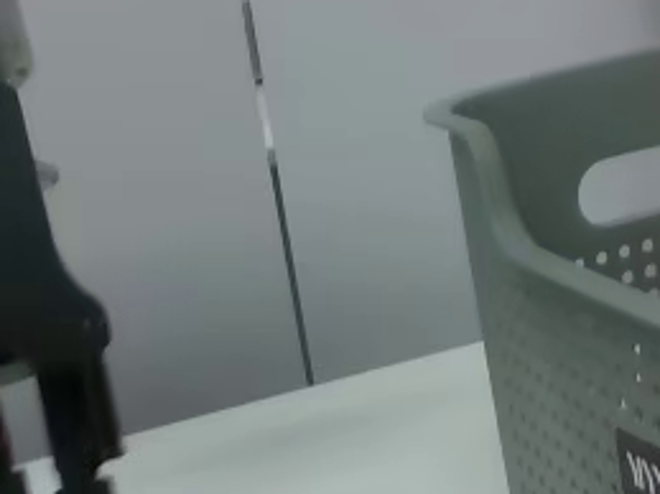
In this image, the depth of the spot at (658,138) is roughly 24.3 inches.
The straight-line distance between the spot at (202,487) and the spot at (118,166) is 10.0 inches.
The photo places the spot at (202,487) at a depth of 30.0 inches.
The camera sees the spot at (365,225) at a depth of 38.6 inches.
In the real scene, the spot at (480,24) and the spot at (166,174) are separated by 8.3 inches, point to point.
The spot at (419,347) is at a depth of 39.7 inches.
